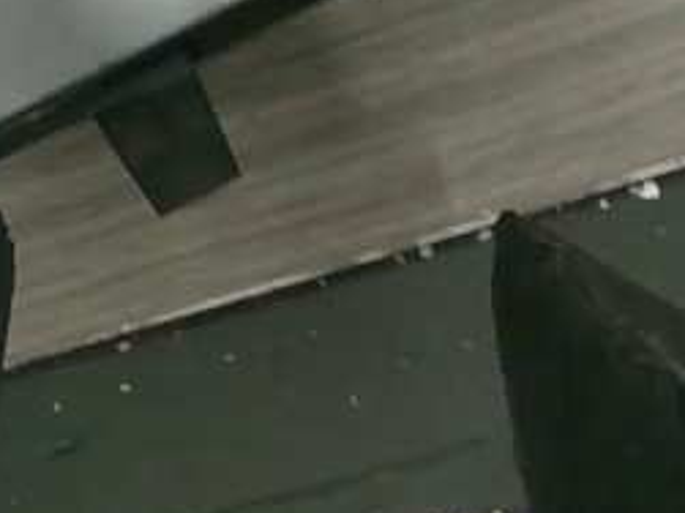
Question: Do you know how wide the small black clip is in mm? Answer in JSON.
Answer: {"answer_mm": 14}

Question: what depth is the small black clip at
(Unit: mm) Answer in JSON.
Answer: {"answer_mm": 139}

